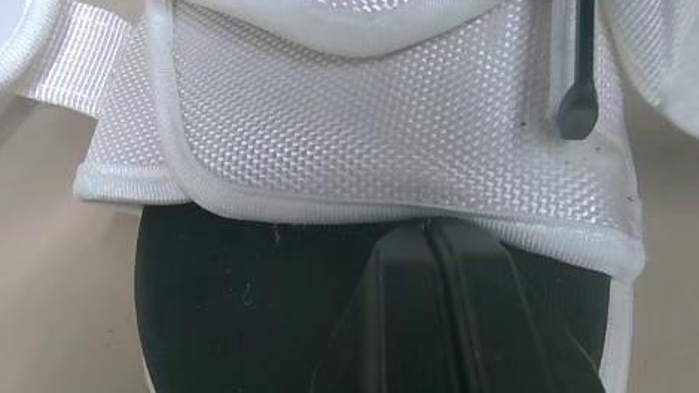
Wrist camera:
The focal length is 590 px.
lens-to-white strap at x=72, y=72 distance: 0.129 m
width of the white strap at x=72, y=72: 0.015 m
the white strap at x=72, y=72 longest visible dimension: 0.024 m
